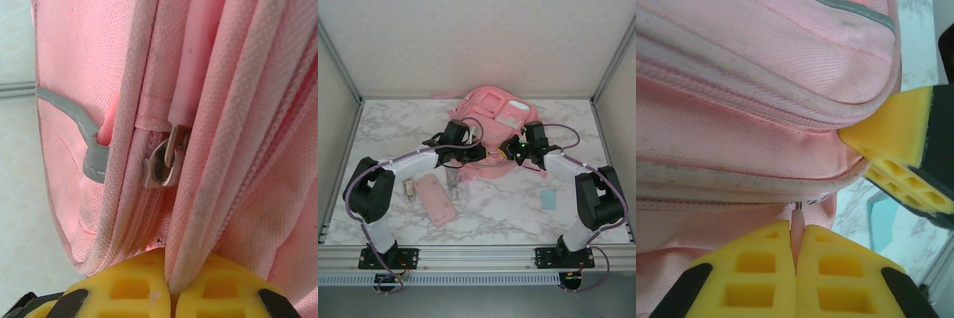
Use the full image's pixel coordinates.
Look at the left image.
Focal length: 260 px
depth from camera for the metal zip slider @ (160, 166)
Don't use digits. Answer: seven centimetres
Which one is more distant from the lens: the point at (154, 116) or the point at (2, 179)? Answer: the point at (2, 179)
Give me the range from the camera to the point at (209, 267). Don't use digits. Answer: seven centimetres
Report the depth value at the point at (163, 131). Don't use digits. Answer: seven centimetres
From where this photo was taken, how far away is the point at (304, 215)? Don't use digits. Answer: seven centimetres
Need depth of the point at (197, 35) from the camera. Don't use digits. Answer: six centimetres
If you measured straight from the point at (166, 44) to the point at (154, 116) with a ruler, what would you get? Don't use digits. Answer: two centimetres
What's the camera's distance to the point at (166, 44)? Don't use digits. Answer: six centimetres
